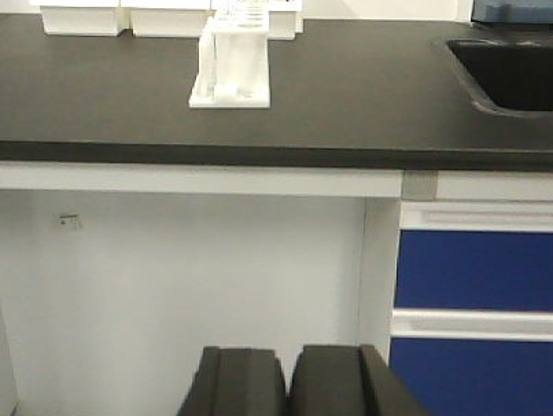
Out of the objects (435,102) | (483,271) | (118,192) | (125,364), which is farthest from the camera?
(125,364)

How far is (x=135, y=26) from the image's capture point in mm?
1204

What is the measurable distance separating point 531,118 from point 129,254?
722 millimetres

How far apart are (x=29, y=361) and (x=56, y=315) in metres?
0.127

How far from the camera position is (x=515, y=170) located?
0.713 metres

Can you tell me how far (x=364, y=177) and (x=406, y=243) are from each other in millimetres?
100

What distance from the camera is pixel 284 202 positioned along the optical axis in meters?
1.161

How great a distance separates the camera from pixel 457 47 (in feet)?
3.889

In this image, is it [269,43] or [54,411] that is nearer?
[269,43]

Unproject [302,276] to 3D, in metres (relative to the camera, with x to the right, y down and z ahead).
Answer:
(0.047, 0.123, 1.216)

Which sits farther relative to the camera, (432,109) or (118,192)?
(118,192)

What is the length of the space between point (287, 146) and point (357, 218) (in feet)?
1.558

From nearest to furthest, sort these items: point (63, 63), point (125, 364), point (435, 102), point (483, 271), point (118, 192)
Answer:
point (483, 271) < point (435, 102) < point (63, 63) < point (118, 192) < point (125, 364)

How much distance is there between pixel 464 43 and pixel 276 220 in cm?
44.8

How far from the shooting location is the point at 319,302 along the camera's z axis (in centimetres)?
123.5

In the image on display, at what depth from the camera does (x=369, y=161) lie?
0.717m

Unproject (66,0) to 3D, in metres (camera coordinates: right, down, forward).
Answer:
(-0.360, -0.357, 1.185)

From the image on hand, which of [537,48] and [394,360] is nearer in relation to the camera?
[394,360]

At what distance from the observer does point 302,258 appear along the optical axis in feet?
3.941

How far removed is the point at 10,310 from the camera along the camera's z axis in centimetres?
127.6

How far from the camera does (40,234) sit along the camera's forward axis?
1.206 metres

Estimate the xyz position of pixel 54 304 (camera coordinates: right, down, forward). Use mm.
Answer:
(-410, 178, 1266)

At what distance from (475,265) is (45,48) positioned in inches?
29.74
